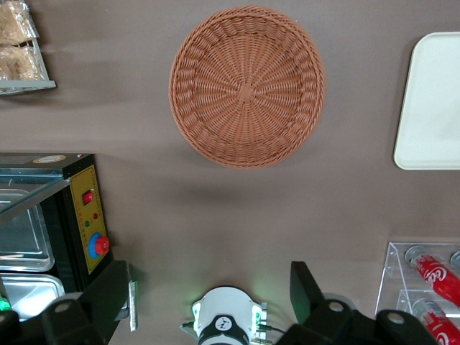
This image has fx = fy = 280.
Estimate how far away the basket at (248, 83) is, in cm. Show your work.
Actual span ≈ 28.7 cm
Edges: (174, 63), (321, 112)
Span in pixels = √((321 − 174)² + (112 − 63)²) = 155 px
Depth = focal length × actual span / span in pixels = 280 × 28.7 / 155 = 51.8 cm
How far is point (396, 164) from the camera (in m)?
0.604
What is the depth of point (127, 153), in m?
0.637
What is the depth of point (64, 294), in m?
0.609
